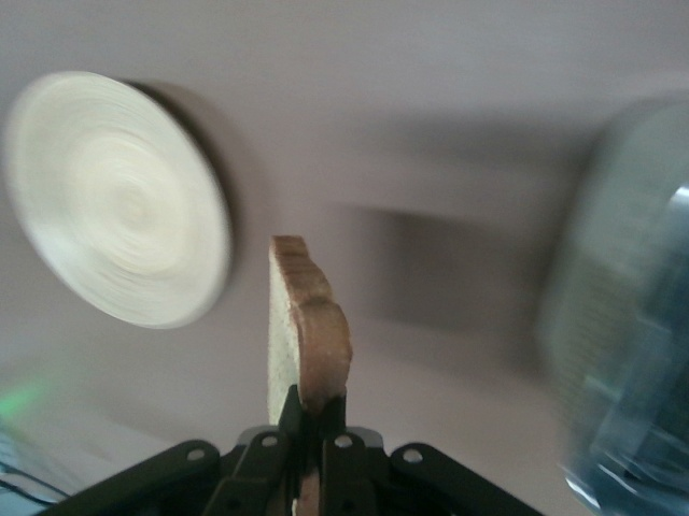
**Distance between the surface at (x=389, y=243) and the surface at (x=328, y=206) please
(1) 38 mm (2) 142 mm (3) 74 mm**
3

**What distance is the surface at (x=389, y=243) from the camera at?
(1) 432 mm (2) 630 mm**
1

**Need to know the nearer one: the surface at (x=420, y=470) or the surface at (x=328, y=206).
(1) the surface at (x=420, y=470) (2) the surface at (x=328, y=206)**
1

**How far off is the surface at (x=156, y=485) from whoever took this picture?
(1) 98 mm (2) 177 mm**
1

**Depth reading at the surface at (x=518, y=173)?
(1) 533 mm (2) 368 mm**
2

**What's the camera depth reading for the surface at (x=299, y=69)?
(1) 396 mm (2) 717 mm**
1

